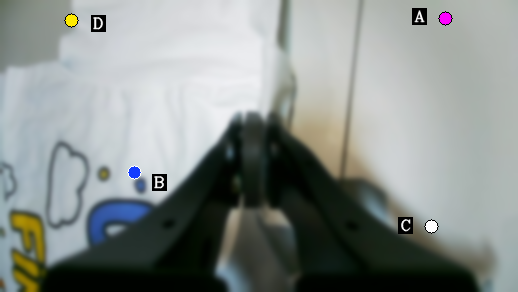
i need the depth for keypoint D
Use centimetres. 20.5
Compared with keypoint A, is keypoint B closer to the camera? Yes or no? no
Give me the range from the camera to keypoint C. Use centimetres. 10.3
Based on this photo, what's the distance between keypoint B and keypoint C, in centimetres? 18.3
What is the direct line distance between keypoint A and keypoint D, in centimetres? 29.0
